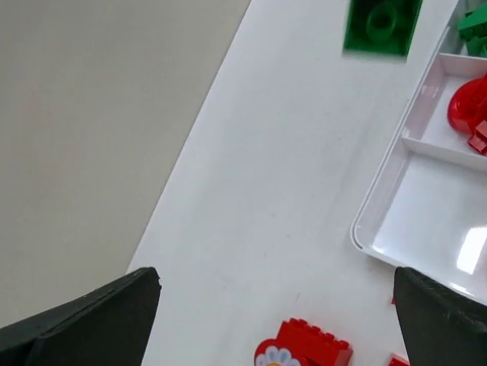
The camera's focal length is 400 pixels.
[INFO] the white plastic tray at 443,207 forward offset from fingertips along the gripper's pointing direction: 15.2 cm.
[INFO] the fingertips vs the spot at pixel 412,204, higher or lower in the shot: Lower.
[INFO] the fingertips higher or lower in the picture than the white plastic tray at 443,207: Lower.
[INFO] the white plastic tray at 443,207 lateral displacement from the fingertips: 14.2 cm right.
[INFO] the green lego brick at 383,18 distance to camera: 17.4 cm.
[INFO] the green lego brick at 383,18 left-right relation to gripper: Right.
